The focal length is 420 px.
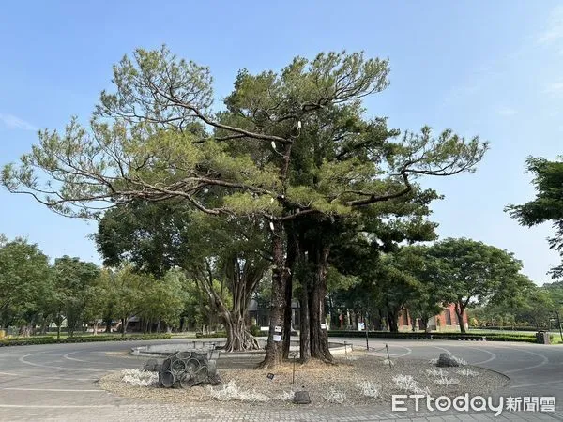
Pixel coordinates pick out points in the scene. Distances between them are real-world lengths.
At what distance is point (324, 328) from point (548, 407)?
7576 mm

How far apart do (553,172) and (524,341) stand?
57.3ft

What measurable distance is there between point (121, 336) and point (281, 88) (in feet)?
108

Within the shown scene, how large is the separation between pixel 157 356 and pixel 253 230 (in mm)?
8319

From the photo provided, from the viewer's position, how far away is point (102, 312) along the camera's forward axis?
40375 millimetres

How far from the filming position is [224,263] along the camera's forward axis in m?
21.3

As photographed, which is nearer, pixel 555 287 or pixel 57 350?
pixel 57 350

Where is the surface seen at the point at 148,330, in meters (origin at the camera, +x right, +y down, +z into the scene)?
(-17.78, 16.02, 55.84)

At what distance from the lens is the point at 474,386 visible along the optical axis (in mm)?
9414

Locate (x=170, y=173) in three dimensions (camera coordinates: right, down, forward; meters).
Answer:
(-2.56, -0.85, 9.61)

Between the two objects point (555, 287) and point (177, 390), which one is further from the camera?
point (555, 287)

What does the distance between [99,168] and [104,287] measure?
33.1m

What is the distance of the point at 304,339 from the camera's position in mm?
13633

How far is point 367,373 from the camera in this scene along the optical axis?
1173 cm

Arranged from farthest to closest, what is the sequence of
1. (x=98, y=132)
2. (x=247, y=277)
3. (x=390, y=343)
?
1. (x=390, y=343)
2. (x=247, y=277)
3. (x=98, y=132)

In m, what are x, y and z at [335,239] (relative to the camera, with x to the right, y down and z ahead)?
(1.74, 0.92, 13.47)

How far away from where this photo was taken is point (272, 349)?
11961 millimetres

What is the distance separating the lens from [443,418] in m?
6.65

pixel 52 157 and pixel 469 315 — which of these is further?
pixel 469 315

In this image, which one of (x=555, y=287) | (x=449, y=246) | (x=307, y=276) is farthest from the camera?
(x=555, y=287)

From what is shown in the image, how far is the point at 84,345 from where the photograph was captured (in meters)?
29.3

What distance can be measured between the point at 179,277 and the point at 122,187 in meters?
39.4

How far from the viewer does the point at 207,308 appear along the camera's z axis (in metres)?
26.6
